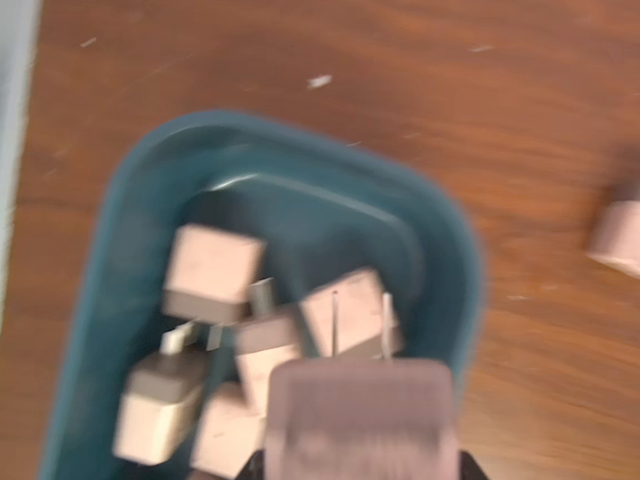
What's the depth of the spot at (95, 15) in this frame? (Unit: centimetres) 23.0
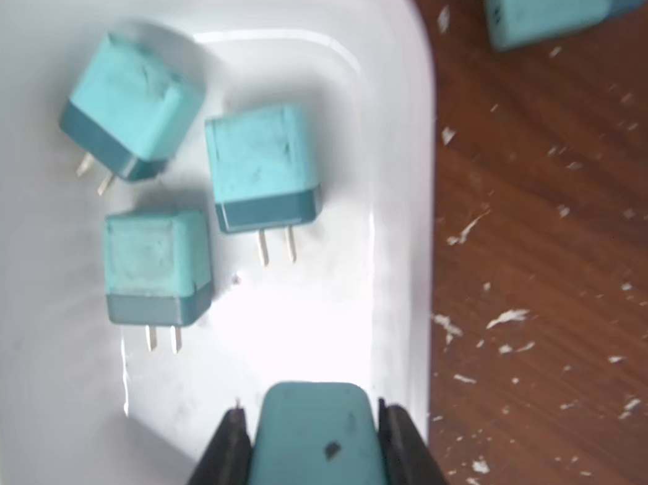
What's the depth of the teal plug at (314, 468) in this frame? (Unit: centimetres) 6.9
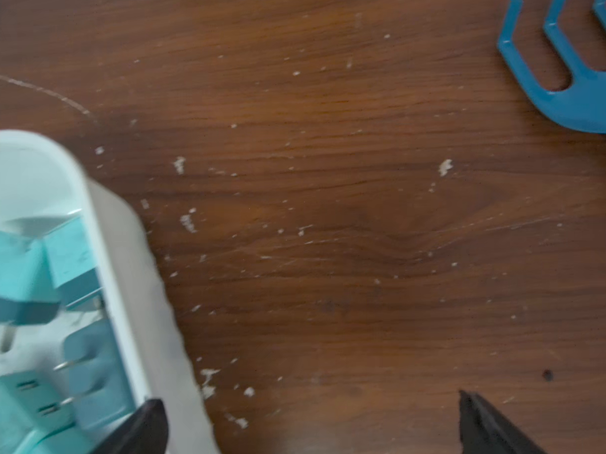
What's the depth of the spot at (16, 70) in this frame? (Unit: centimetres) 24.3
